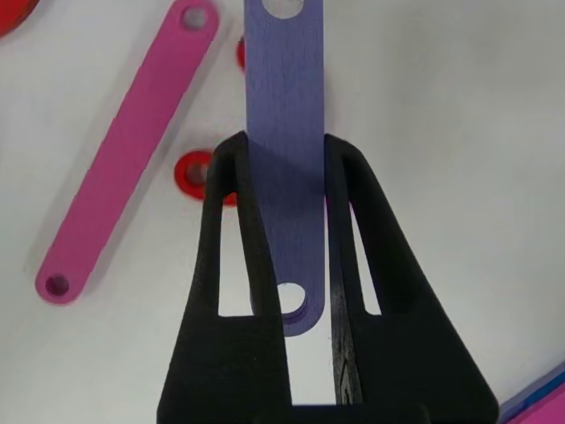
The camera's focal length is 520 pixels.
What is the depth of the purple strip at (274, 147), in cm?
12.3
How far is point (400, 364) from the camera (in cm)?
7.2
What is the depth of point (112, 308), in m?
0.209
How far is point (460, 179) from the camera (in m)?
0.212
